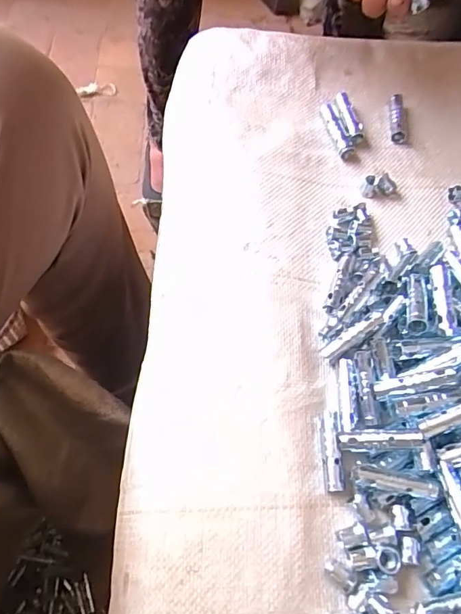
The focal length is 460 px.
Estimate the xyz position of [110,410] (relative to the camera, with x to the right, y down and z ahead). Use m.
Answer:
(-0.112, 0.097, 0.428)

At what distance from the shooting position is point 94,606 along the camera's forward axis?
0.539m

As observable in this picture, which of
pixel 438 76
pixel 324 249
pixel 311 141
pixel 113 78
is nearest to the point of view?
pixel 324 249

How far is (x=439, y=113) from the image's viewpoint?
0.356 meters

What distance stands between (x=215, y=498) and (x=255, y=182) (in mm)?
196

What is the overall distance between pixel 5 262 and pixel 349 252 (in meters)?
0.264

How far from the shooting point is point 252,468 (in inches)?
9.26

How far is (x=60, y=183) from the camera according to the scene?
1.179ft

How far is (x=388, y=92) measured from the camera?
1.178ft

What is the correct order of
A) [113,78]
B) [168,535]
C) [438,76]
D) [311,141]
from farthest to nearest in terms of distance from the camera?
[113,78] → [438,76] → [311,141] → [168,535]

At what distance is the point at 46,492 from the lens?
0.466 m

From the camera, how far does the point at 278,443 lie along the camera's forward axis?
0.788 ft

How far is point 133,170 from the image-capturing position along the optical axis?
0.935m

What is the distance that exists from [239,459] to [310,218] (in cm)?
16.3

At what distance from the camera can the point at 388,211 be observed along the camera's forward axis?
0.319 meters

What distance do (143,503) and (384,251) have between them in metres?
0.211

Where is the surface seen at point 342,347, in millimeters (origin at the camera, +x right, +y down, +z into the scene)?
(65, 23, 263)

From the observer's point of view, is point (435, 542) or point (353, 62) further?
point (353, 62)

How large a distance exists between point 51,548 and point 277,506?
0.489m

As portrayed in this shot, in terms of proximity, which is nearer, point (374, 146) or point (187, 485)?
point (187, 485)

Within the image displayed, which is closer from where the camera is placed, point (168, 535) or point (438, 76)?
point (168, 535)

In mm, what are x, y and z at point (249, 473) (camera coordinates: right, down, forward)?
(10, 86, 235)

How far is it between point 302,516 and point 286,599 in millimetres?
37
